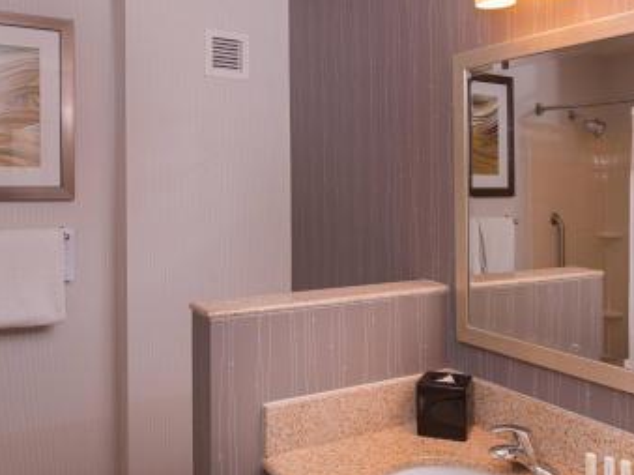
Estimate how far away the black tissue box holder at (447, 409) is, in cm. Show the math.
Opposite edges: (444, 369), (443, 439)
True size ≈ 18.5 cm
Size in the image = √((444 - 443)² + (439 - 369)²) = 70 px
Focal length ≈ 640 px
Depth = focal length · true size / size in the image = 640 · 18.5 / 70 = 169.1 cm
